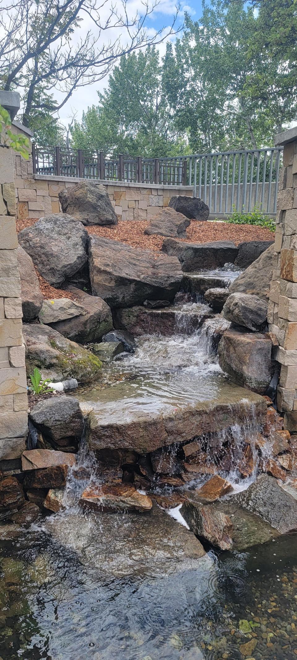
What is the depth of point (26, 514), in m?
4.516
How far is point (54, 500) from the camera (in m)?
4.574
